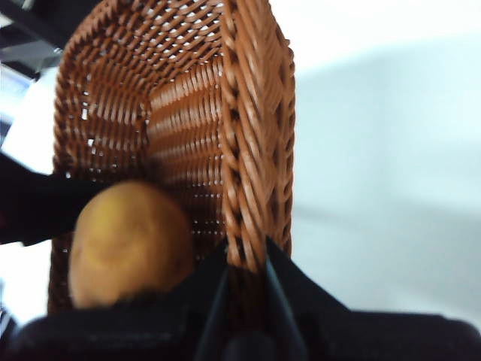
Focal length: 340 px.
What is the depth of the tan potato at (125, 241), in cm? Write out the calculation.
True size ~ 6.3 cm
Opposite edges: (112, 186), (137, 292)
Size in pixels = sqrt((137 - 112)**2 + (292 - 186)**2) = 109 px
Depth = focal length * true size / size in pixels = 340 * 6.3 / 109 = 19.7 cm
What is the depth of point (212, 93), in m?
0.220
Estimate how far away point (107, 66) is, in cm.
24.1
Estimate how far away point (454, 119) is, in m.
0.269
